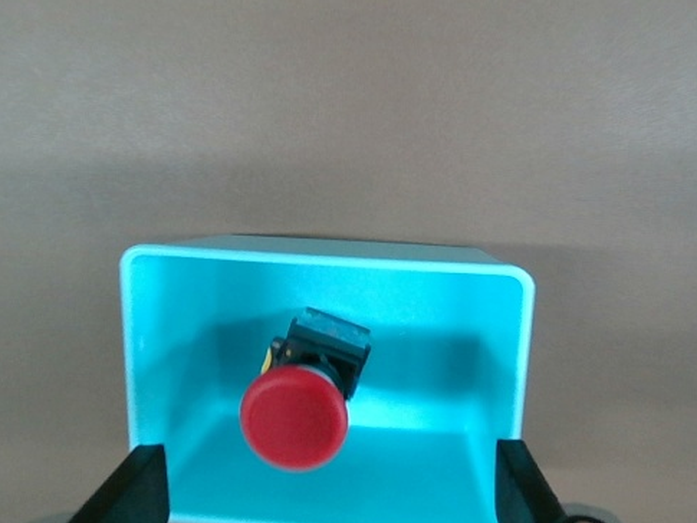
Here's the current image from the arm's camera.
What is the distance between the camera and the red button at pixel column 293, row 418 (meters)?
0.199 meters.
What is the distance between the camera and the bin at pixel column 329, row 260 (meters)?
0.203 meters.
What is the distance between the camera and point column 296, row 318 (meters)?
0.264 meters.
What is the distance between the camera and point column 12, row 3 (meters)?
0.264 meters.
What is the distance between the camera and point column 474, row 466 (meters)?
0.250 meters.
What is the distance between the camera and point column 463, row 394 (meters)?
0.273 meters.
